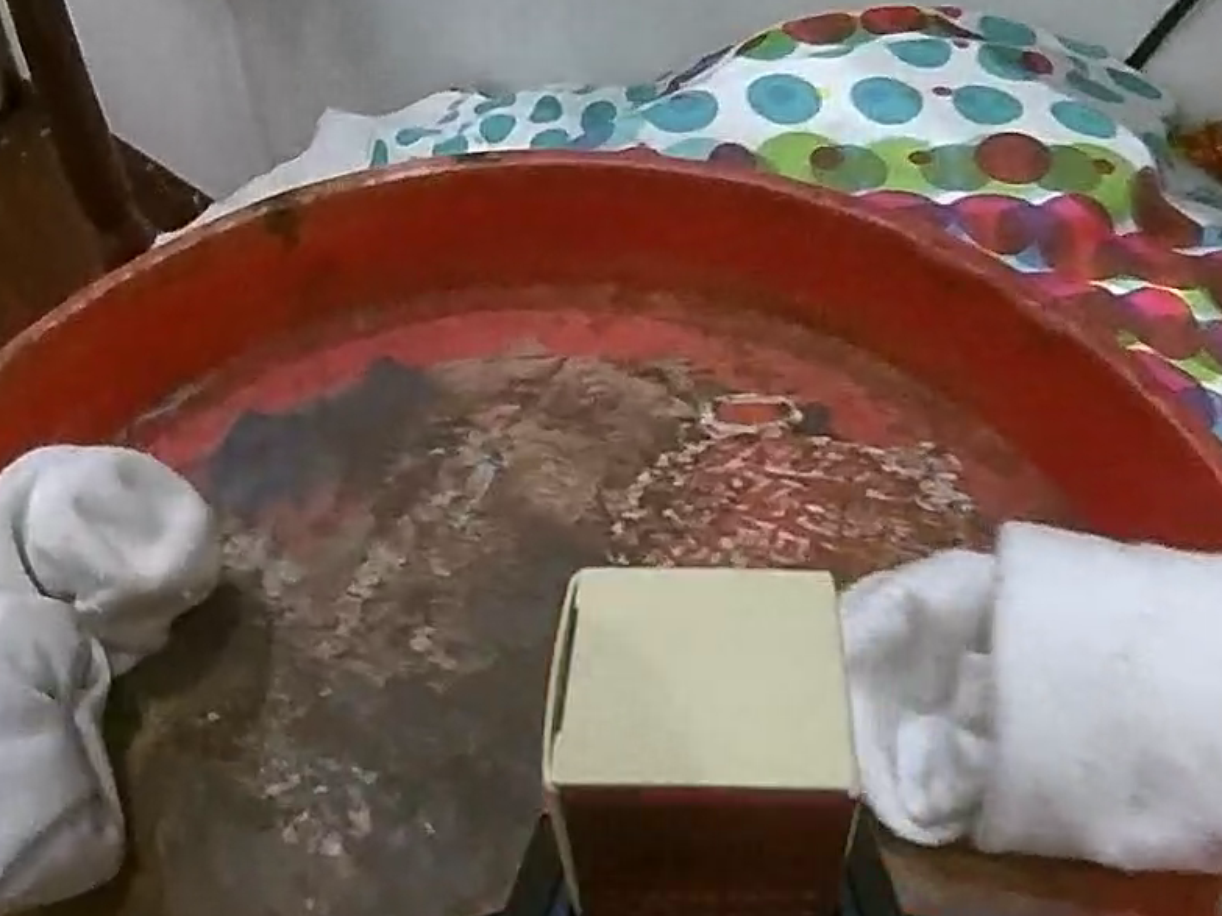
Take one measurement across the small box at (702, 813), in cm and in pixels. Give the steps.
Actual size ≈ 2.8 cm
Edge pixels: (548, 813), (856, 813)
Size in pixels = 856 - 548 = 308 px
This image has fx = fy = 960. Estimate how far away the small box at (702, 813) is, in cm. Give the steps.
Distance from the camera = focal length * actual size / size in pixels = 960 * 2.8 / 308 = 8.7 cm
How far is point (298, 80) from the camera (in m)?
0.816
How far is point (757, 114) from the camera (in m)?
0.293
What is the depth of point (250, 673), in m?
0.184
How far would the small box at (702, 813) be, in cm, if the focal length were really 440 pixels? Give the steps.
Distance from the camera = focal length * actual size / size in pixels = 440 * 2.8 / 308 = 4.0 cm
